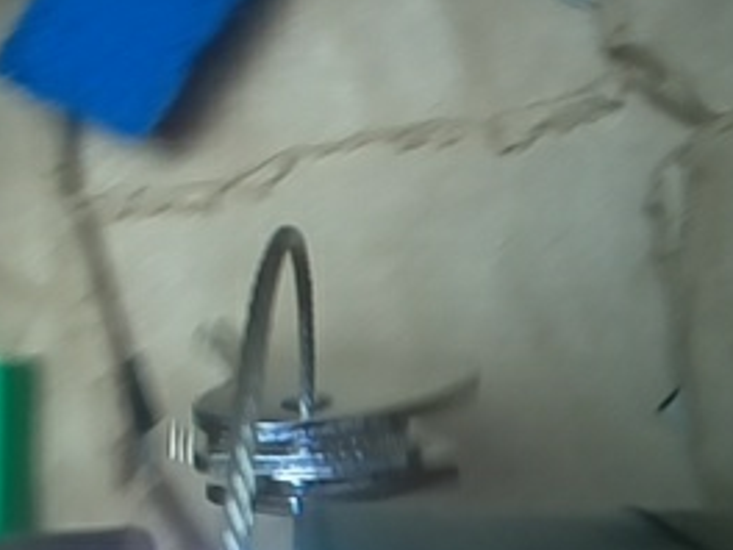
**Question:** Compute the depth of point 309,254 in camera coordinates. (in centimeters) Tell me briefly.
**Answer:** 17.2 cm or so.

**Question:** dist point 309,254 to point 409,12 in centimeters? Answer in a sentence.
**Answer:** That's roughly 4.8 cm.

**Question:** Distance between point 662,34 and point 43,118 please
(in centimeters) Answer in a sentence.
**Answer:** It comes to 11.3 cm.

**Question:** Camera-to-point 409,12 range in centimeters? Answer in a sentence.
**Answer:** That's 17.1 cm.

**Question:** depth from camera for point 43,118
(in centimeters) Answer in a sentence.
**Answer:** It's 16.8 cm away.

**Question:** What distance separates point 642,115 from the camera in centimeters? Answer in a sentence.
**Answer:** It's 17.1 cm away.

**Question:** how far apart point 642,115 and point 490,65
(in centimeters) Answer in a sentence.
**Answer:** That's roughly 2.8 cm.

